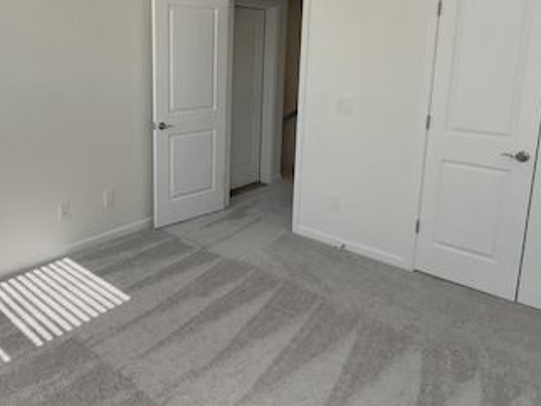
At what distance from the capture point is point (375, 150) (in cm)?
332

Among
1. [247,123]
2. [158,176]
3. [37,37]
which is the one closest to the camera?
[37,37]

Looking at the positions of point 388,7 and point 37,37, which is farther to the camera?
point 388,7

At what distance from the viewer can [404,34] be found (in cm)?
298

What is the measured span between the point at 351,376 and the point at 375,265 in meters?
1.24

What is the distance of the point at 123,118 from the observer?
3.27 m

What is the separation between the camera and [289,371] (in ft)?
7.52

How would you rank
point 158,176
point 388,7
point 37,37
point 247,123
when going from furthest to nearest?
point 247,123, point 158,176, point 388,7, point 37,37

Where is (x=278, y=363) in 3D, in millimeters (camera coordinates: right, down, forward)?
(5, 756, 2332)

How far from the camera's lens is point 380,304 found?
116 inches

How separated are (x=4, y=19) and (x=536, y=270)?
356 centimetres

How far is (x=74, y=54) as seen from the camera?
9.11 ft

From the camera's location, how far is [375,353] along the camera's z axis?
250cm

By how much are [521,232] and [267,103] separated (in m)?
2.96

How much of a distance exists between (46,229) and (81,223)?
11.3 inches

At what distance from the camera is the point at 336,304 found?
2895mm

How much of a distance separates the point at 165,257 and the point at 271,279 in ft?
2.58

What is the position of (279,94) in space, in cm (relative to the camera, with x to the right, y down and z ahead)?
(8, -135, 531)

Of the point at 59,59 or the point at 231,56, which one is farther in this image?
the point at 231,56

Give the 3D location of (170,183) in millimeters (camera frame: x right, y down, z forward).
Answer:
(-884, -179, 3711)

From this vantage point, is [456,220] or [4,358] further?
[456,220]

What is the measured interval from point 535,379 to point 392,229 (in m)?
1.20

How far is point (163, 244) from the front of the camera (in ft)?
11.3
